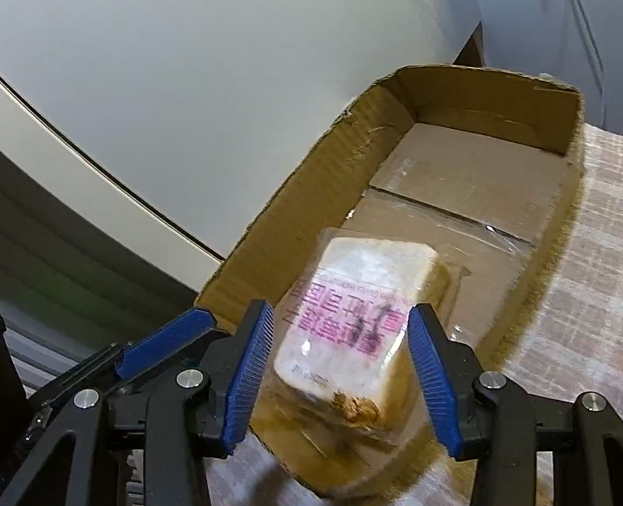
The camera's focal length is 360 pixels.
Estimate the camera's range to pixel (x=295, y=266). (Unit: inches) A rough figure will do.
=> 11 in
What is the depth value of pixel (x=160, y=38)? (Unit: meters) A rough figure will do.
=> 0.24 m
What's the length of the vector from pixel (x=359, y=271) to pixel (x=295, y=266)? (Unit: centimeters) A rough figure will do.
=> 8 cm
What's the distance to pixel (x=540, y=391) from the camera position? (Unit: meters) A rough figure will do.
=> 0.15 m
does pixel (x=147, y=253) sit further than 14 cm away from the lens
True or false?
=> true
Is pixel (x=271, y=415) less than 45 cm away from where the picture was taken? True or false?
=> true
